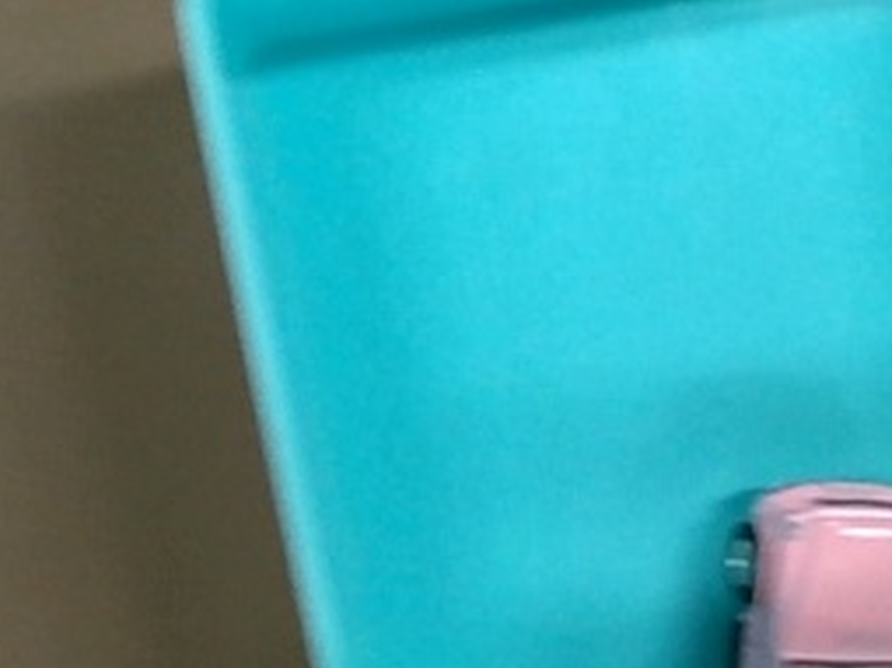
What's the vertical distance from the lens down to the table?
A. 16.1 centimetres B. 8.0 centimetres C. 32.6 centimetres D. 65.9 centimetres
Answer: C
